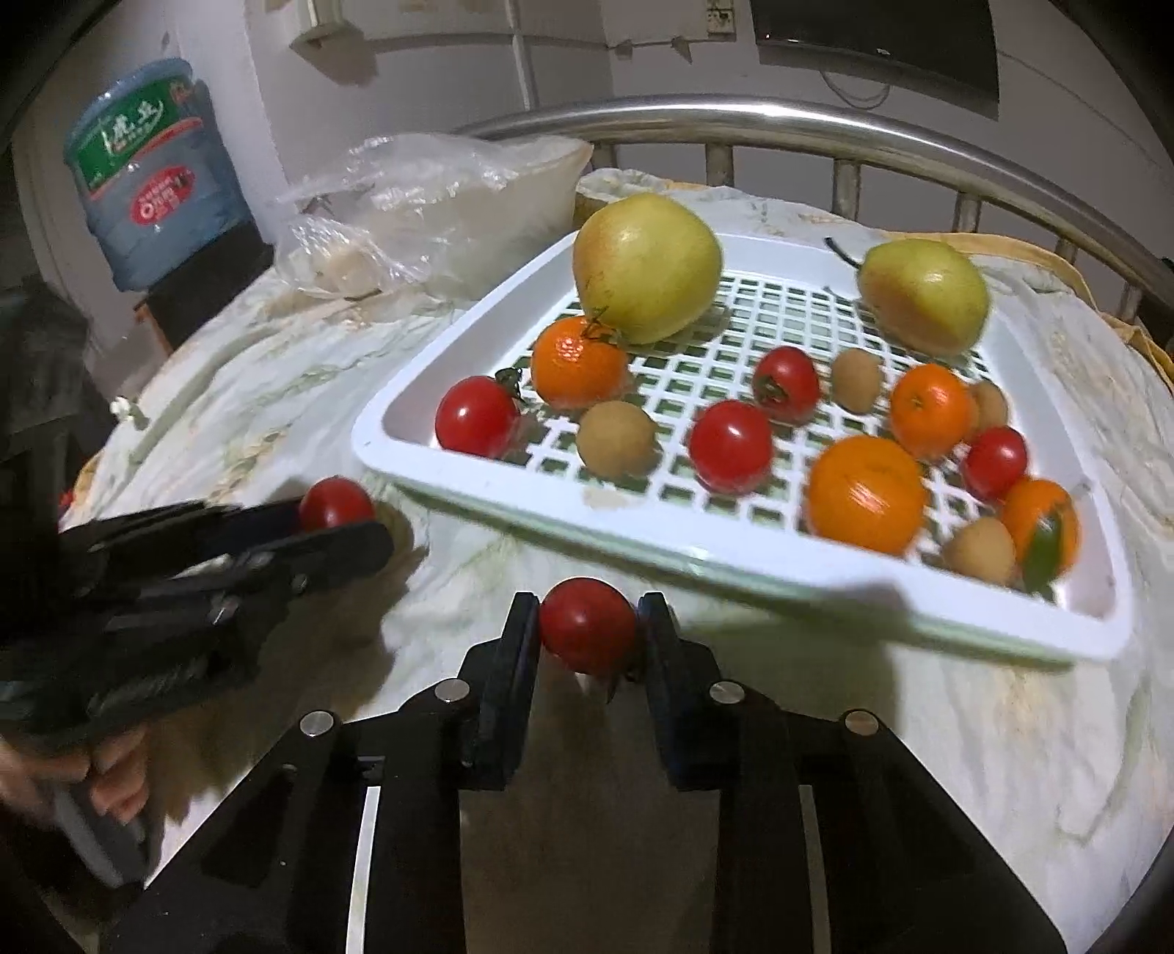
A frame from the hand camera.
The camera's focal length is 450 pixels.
> How far does the small round red tomato lie from the point of view of this shot? Give it in mm. Roughly is fine. Format: JSON
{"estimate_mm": 105}
> The small round red tomato: how wide? Give it in mm. Roughly is fine. Format: JSON
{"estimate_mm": 28}
